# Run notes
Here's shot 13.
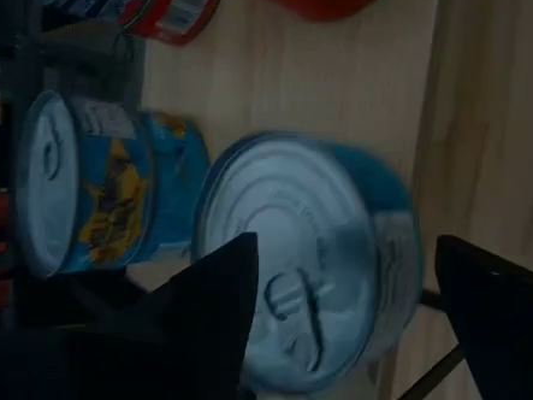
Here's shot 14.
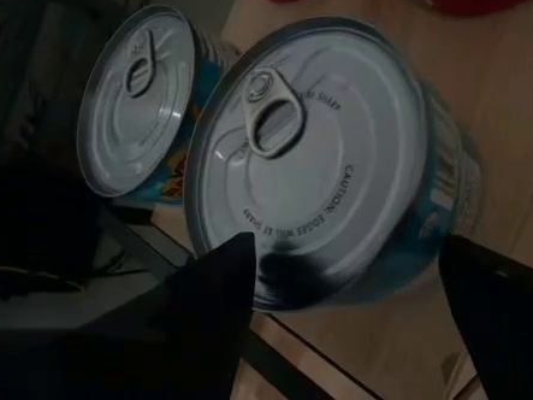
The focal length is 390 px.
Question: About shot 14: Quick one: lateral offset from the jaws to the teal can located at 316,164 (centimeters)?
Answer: left by 1.1 centimeters

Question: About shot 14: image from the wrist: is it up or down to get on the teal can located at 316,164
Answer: up

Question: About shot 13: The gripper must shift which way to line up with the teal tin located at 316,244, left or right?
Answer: left

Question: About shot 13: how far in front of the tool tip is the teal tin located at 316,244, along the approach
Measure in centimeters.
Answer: 1.0 centimeters

